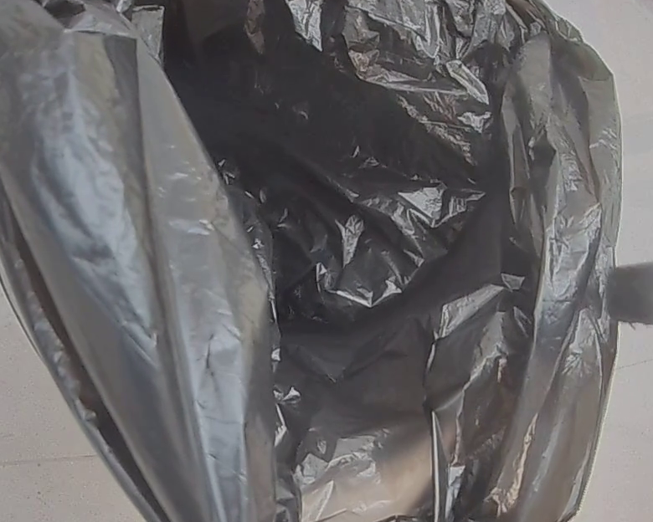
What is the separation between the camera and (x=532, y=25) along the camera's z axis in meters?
0.165

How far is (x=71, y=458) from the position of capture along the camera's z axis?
299mm

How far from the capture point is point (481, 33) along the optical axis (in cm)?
16.0

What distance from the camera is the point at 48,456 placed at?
0.289 m

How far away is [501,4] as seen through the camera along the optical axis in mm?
161

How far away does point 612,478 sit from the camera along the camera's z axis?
0.778m

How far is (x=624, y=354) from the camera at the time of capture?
791 mm

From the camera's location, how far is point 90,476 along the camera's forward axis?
0.306 metres

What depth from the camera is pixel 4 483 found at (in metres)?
0.265
